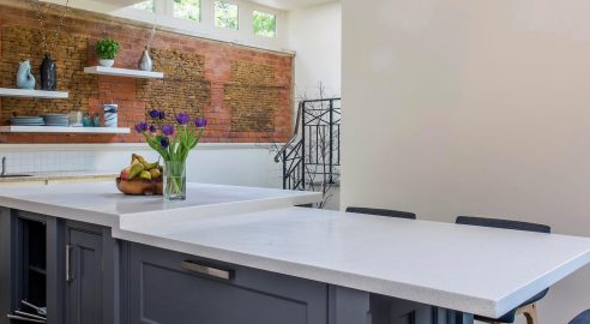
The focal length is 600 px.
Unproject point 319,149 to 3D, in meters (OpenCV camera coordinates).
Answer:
(0.32, -0.16, 8.21)

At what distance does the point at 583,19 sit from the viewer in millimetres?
3023

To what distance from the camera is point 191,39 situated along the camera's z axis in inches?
285

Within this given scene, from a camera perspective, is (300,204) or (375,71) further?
(375,71)

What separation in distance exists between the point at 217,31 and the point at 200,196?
4976 millimetres

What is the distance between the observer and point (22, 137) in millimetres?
5476

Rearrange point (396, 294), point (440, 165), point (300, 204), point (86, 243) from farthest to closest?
1. point (440, 165)
2. point (300, 204)
3. point (86, 243)
4. point (396, 294)

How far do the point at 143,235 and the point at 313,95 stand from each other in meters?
6.51

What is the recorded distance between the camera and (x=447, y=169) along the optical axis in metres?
3.48

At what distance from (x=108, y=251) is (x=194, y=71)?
206 inches

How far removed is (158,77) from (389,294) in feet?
18.1

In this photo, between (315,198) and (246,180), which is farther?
(246,180)

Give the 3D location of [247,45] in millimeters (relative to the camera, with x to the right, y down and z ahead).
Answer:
(-628, -1506, 7971)

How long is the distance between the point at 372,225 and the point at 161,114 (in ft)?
3.53

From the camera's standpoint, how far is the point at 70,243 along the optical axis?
97.9 inches

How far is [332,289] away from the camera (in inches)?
60.7

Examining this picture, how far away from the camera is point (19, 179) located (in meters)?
4.69

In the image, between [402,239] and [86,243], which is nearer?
[402,239]

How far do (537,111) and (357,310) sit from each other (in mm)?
2090

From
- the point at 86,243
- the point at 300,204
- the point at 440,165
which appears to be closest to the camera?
the point at 86,243

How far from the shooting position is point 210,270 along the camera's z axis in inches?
72.5

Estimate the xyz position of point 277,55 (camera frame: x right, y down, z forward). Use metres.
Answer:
(-0.25, -1.44, 8.40)

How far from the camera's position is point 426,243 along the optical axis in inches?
76.9
